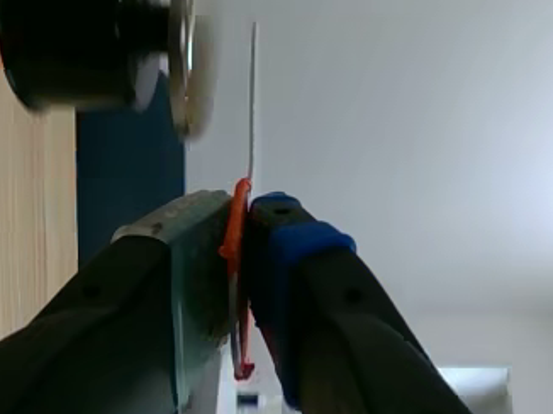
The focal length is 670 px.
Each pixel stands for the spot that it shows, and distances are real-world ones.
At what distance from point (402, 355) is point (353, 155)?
173.3 centimetres

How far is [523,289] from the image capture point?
260.5cm

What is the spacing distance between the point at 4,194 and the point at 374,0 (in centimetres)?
102.1

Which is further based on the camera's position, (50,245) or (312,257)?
(50,245)

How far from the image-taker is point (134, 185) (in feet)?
2.037

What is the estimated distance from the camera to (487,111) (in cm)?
158.5

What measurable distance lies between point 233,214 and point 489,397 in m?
2.906

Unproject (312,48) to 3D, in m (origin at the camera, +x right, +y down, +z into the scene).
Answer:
(0.079, -0.339, 1.415)

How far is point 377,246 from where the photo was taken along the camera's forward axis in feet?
7.658

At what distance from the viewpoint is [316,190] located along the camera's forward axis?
199.6 centimetres

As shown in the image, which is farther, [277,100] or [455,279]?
[455,279]

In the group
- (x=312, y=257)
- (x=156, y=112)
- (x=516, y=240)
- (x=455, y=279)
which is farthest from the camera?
(x=455, y=279)

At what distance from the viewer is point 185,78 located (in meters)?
0.135

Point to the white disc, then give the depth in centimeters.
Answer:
[195, 27], 13.9 centimeters

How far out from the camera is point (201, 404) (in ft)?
7.806

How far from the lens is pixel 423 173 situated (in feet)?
6.121

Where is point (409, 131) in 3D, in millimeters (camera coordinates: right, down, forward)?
(339, -192, 1677)

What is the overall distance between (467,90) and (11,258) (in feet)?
4.243
